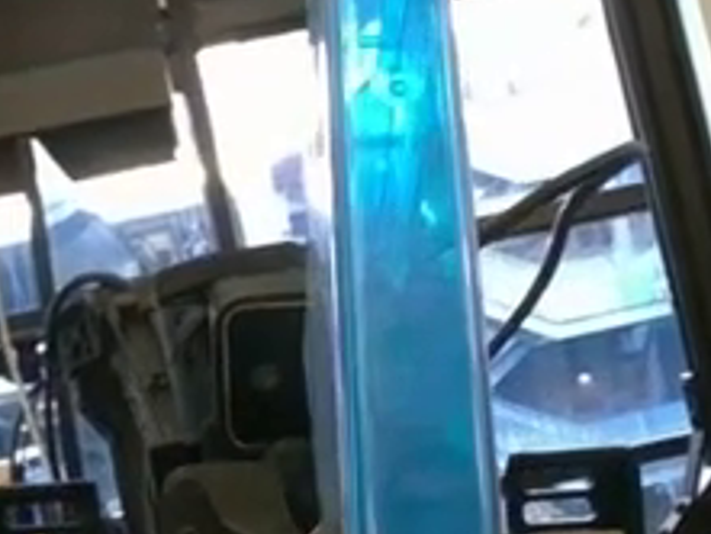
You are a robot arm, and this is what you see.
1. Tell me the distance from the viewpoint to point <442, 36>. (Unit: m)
roughly 0.09 m
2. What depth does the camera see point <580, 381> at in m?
roughly 3.47 m
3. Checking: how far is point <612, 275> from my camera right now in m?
roughly 3.51 m
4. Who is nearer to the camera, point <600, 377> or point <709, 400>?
point <709, 400>
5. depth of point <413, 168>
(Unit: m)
roughly 0.09 m
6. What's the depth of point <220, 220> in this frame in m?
roughly 3.19 m
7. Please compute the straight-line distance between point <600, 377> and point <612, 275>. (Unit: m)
roughly 0.34 m
